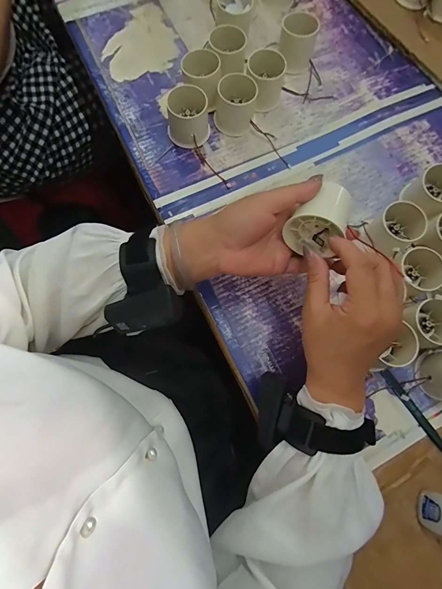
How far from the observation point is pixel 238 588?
0.938ft

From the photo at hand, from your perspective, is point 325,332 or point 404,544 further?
point 404,544

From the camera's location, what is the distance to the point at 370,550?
32.3 cm

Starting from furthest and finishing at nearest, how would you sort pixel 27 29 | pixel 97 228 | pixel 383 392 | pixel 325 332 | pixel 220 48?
pixel 27 29
pixel 220 48
pixel 383 392
pixel 97 228
pixel 325 332

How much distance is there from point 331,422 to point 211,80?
419mm

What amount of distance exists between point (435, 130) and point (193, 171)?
0.345m

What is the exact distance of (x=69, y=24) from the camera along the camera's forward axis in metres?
0.479

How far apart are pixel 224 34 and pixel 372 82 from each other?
8.81 inches

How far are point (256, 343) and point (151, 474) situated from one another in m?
0.175

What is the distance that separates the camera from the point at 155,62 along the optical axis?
46.1 cm

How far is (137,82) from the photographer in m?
0.455

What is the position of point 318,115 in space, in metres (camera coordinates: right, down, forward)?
(0.139, -0.255, 0.449)

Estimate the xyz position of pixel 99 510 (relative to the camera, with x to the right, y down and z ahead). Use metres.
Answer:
(-0.080, 0.143, 0.209)

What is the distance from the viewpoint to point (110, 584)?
0.610 feet

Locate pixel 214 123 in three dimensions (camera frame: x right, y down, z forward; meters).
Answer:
(-0.009, -0.238, 0.440)

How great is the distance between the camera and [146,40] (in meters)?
0.469

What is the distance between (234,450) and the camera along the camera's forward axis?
0.409m

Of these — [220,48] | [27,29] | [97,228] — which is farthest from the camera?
[27,29]

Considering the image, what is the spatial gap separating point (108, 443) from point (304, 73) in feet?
1.740

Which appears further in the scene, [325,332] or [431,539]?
[431,539]

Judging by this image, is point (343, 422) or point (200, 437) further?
point (200, 437)

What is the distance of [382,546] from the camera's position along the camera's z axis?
0.323 m

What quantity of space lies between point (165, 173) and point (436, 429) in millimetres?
450
